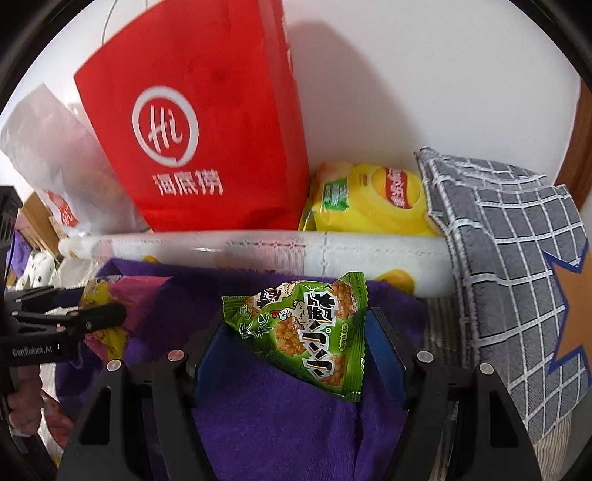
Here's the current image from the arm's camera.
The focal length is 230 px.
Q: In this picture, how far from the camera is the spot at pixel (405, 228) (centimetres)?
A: 21.3
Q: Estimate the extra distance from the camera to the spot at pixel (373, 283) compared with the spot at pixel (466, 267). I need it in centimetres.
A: 4.9
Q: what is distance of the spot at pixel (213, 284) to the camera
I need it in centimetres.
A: 19.9
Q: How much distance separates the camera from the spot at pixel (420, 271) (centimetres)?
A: 17.0
